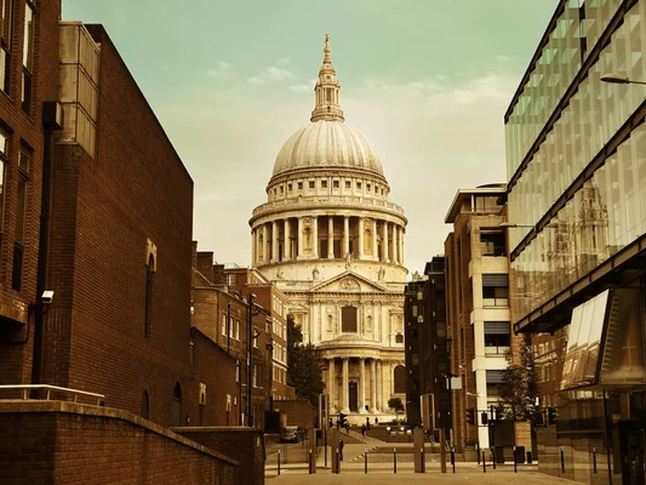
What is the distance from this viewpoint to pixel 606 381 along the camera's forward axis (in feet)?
90.0

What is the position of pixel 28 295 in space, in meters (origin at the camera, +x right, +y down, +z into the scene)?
(-6.05, 1.08, 22.50)

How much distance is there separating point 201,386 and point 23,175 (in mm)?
27013

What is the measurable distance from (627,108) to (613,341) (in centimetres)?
584

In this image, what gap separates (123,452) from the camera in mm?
18358

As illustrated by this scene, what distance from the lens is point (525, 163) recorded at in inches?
1704

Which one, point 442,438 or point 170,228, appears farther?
point 442,438

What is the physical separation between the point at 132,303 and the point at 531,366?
3502 centimetres

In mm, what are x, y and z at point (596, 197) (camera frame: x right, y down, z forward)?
(7706, -1279, 30832)

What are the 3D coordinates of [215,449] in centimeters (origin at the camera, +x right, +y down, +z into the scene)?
(-291, 557, 2955)

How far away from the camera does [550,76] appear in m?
37.3

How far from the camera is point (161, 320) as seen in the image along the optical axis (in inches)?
1377

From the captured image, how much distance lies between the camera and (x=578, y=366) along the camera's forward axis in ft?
100

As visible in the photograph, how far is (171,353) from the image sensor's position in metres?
36.8

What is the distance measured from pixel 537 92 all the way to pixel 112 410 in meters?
26.6

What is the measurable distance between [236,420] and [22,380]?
143 ft

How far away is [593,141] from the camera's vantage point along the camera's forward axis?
102ft

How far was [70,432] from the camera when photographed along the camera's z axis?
50.7 feet

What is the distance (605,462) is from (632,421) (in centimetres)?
398

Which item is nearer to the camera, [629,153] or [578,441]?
[629,153]

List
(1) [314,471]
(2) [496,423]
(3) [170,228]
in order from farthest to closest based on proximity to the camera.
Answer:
(2) [496,423] > (1) [314,471] > (3) [170,228]

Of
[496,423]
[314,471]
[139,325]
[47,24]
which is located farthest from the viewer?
[496,423]
